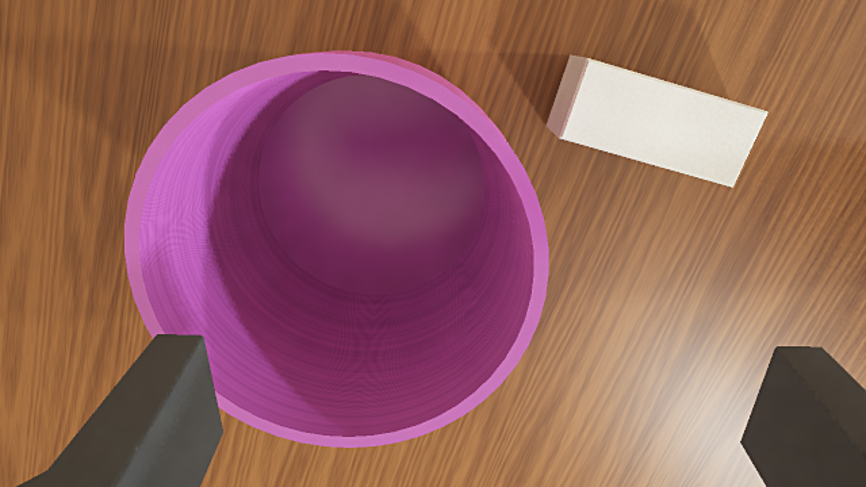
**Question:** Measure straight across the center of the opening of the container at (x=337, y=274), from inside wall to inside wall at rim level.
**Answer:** 9.4 cm

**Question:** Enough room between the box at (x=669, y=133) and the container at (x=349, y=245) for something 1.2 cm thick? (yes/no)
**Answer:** yes

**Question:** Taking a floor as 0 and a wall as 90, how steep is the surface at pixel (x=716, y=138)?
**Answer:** 0°

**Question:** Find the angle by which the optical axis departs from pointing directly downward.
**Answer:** 20°

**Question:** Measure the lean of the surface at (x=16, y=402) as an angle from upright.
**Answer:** 90°

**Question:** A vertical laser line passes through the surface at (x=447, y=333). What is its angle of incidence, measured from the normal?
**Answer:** 86°

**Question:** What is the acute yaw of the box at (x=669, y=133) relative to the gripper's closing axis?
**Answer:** 14°

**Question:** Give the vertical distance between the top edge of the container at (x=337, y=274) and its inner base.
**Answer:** 7.7 cm

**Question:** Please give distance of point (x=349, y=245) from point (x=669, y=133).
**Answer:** 11.7 cm

